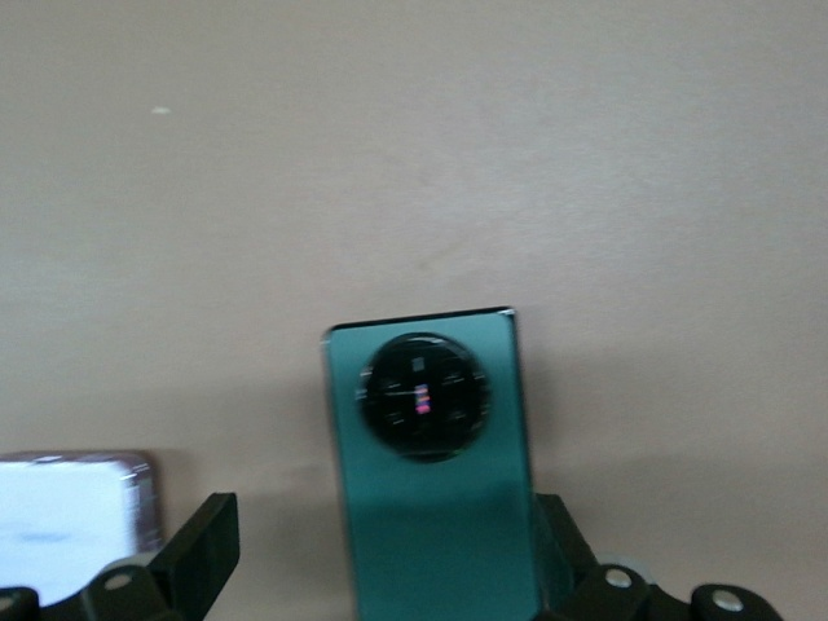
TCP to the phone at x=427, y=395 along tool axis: 0.012 metres.
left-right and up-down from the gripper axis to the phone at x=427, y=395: 0.014 metres right / 0.034 metres up.
